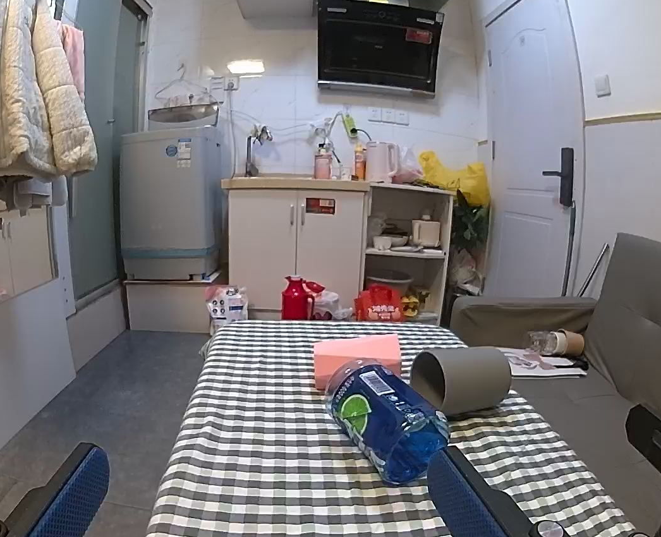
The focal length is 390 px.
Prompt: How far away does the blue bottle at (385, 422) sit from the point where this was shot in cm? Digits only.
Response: 28.0

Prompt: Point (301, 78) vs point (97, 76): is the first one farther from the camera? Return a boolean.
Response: true

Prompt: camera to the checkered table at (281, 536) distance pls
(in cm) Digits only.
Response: 21.4

